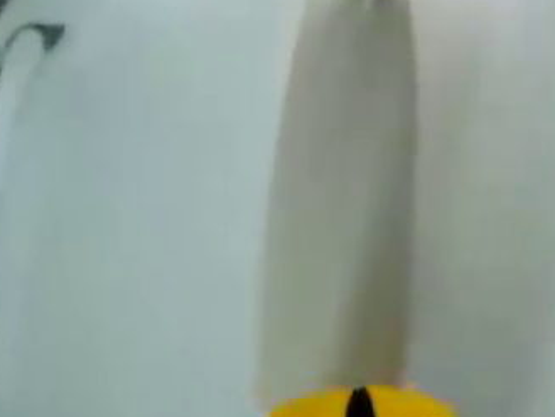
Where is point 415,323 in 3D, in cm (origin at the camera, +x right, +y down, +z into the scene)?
(5.9, 5.0, 13.9)

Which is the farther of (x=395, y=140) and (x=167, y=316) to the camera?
(x=167, y=316)

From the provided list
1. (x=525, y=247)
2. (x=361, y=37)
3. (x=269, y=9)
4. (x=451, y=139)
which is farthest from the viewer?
(x=269, y=9)

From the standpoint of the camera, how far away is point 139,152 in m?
0.22

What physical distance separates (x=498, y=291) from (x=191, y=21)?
0.27 meters

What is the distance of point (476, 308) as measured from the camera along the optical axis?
0.13m

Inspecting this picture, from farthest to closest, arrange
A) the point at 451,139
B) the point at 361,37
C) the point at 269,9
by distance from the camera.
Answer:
the point at 269,9 > the point at 361,37 > the point at 451,139

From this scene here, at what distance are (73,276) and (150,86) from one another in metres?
0.14

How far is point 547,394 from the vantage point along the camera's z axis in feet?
0.35

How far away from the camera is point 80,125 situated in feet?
0.85

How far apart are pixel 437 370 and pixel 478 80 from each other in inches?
5.71

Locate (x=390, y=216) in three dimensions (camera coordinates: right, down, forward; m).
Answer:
(0.051, 0.004, 0.153)

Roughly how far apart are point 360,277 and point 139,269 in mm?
130

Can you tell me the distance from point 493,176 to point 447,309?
0.07m

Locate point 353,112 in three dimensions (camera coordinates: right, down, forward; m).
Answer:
(0.037, -0.049, 0.171)

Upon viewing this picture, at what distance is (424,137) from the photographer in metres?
0.15

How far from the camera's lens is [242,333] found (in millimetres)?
167

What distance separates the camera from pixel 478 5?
16.1cm

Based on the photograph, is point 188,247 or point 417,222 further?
point 188,247

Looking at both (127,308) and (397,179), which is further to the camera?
(127,308)

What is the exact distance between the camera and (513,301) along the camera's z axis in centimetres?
12.5

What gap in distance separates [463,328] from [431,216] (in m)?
0.05

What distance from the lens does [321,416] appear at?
0.09 m
